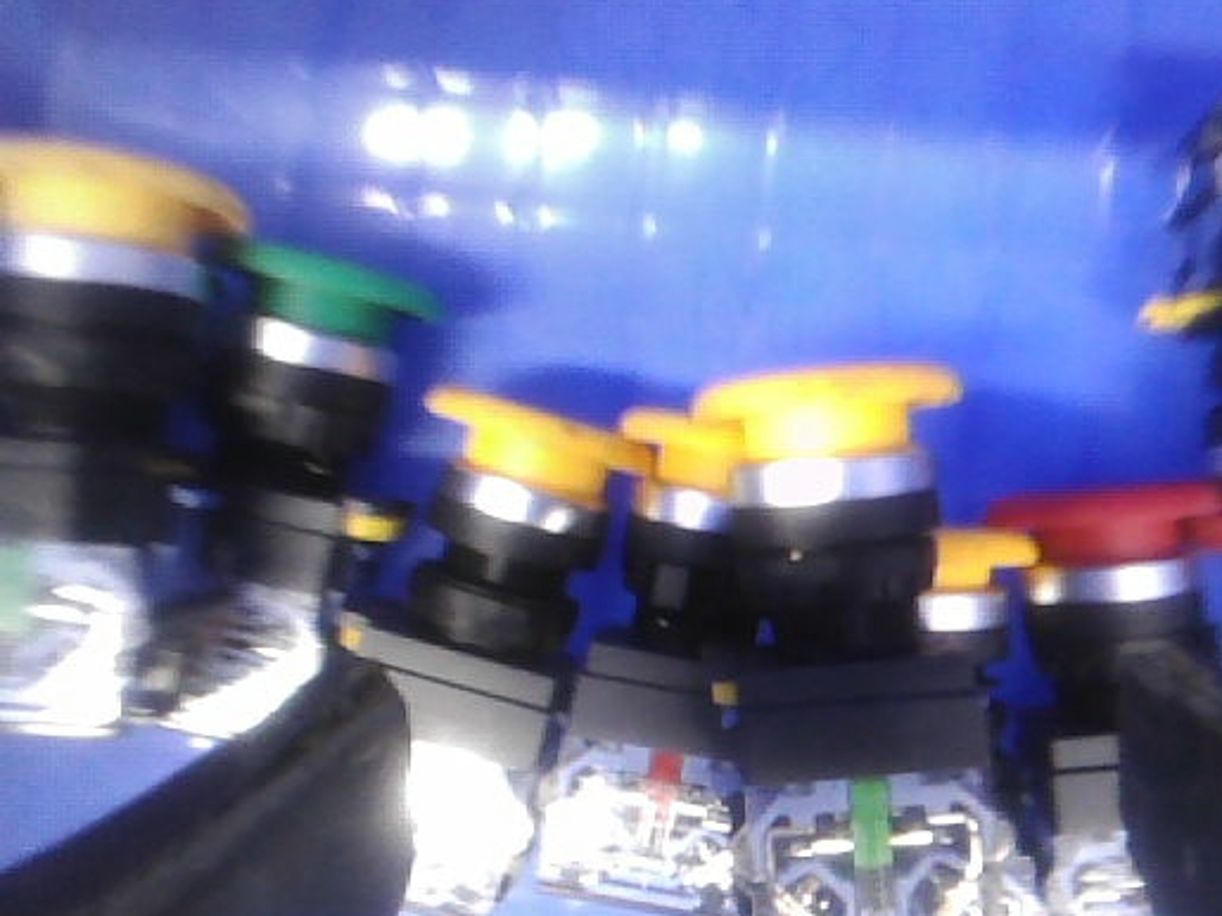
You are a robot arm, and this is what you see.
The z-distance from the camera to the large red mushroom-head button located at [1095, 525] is 18.2 cm.
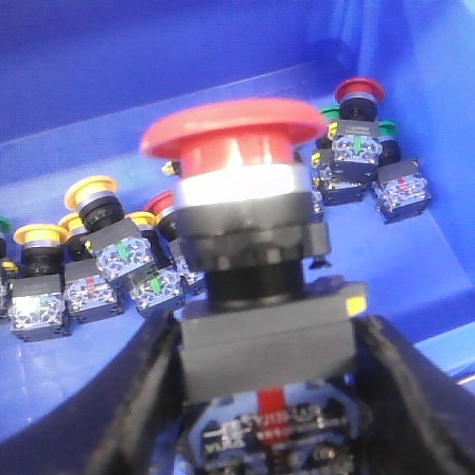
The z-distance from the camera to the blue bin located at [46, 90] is 41.7 cm.
